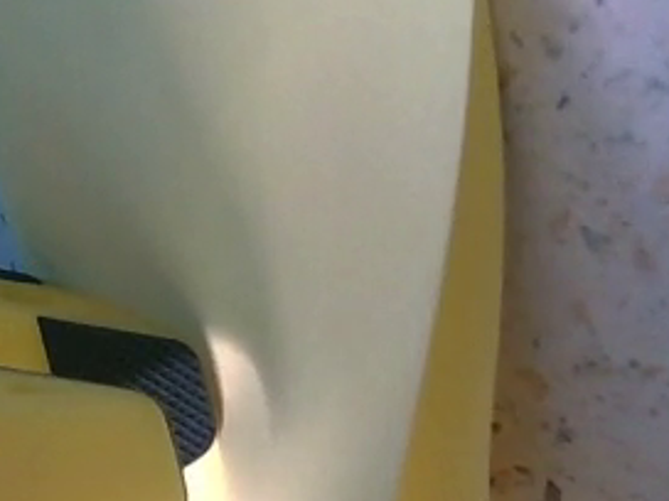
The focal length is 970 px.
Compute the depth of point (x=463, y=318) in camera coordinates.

9.0 centimeters

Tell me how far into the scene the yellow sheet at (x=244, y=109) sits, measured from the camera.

10.7 centimeters

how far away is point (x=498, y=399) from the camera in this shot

9.2 centimeters

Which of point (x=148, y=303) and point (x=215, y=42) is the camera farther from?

point (x=148, y=303)

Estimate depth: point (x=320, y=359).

10.6 centimeters

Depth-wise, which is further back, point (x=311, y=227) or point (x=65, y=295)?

point (x=65, y=295)

